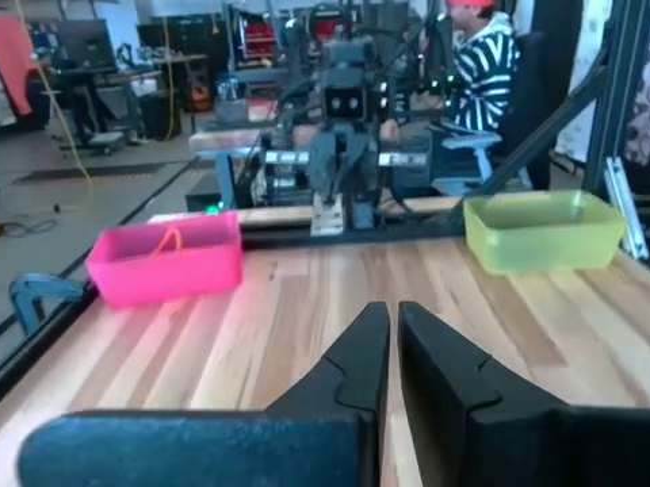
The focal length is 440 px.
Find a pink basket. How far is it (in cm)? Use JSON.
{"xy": [144, 275], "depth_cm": 53.3}
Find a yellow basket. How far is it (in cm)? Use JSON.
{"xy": [540, 230], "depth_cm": 54.1}
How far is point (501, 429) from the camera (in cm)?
5.0
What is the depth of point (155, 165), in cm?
456.8
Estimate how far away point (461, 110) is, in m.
1.779
